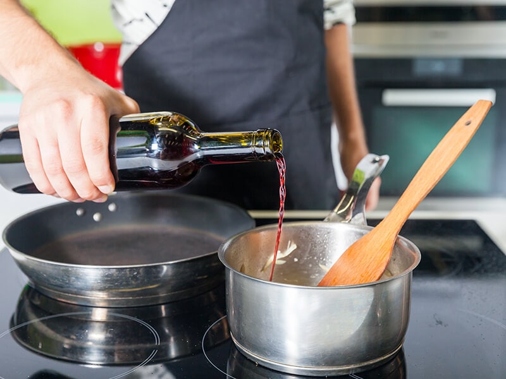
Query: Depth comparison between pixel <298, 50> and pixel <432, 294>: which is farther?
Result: Pixel <298, 50>
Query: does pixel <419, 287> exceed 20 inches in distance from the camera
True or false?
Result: True
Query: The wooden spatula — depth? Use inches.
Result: Roughly 34.1 inches
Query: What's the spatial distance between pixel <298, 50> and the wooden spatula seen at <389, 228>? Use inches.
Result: Roughly 18.9 inches
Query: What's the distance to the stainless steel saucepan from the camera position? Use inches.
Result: Roughly 30.0 inches
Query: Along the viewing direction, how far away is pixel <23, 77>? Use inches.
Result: Roughly 38.8 inches
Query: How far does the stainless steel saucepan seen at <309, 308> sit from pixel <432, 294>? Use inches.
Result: Roughly 9.2 inches
